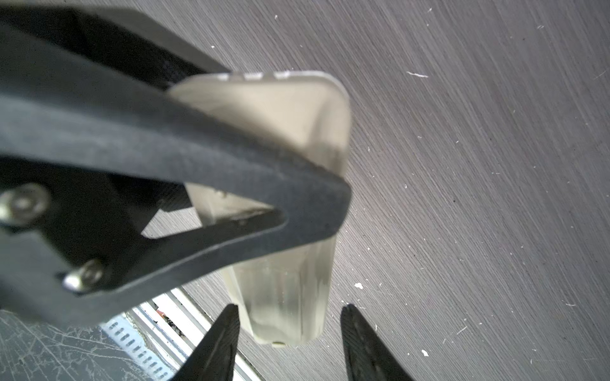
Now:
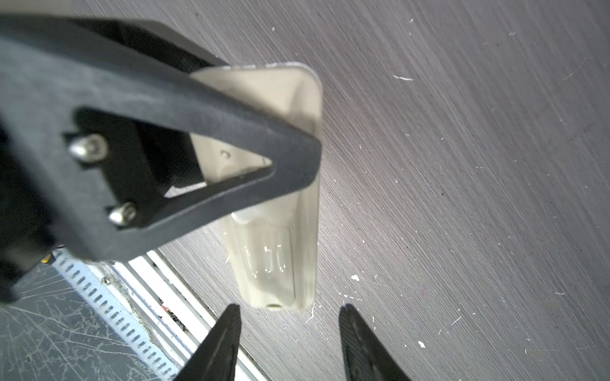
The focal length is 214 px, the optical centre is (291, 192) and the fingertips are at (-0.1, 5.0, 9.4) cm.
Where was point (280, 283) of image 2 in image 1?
[286, 323]
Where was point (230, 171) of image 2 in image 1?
[227, 211]
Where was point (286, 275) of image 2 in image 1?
[293, 318]
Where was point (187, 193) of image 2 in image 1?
[174, 235]
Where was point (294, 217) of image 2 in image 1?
[305, 262]
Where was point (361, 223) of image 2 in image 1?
[367, 230]
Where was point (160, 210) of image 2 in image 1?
[136, 264]
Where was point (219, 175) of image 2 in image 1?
[213, 215]
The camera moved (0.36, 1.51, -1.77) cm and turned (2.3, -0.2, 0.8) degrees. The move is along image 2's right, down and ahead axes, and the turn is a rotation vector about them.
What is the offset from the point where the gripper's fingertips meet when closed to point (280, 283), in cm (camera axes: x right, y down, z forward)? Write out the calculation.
In image 1: (286, 323)
Lens distortion: small
Without the rotation = (286, 323) rotated by (-2.3, 0.2, -0.8) degrees = (289, 335)
Disparity in y = 335 − 283 = 52 px
Pixels from centre = 335 − 192 = 143 px
Depth = (focal length × move down − pixels from centre × move ahead) / disparity = (214 × 1.51 − 143 × (-1.77)) / 52 = (323.14 − (-253.11)) / 52 = 576.25 / 52 = 11.1 cm
Right of the camera ≈ -0.6 cm
Down from the camera ≈ 4.4 cm
Offset = (right, down, depth) − fingertips = (-0.6, 4.4, 11.1) − (-0.1, 5.0, 9.4) = (-0.5, -0.6, 1.7) cm
Between the fingers? no
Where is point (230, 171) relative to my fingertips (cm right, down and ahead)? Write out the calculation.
In image 1: (227, 211)
Lens distortion: small
Without the rotation = (227, 211) rotated by (-2.3, 0.2, -0.8) degrees = (228, 221)
Disparity in y = 221 − 171 = 50 px
Pixels from centre = 221 − 192 = 29 px
Depth = (focal length × move down − pixels from centre × move ahead) / disparity = (214 × 1.51 − 29 × (-1.77)) / 50 = (323.14 − (-51.33)) / 50 = 374.47 / 50 = 7.5 cm
Right of the camera = (x − centre x) × depth / focal length = (230 − 291) × 7.5 / 214 = -2.1 cm
Down from the camera = (y − centre y) × depth / focal length = (171 − 192) × 7.5 / 214 = -0.7 cm
Offset = (right, down, depth) − fingertips = (-2.1, -0.7, 7.5) − (-0.1, 5.0, 9.4) = (-2.0, -5.7, -1.9) cm
Between the fingers? no
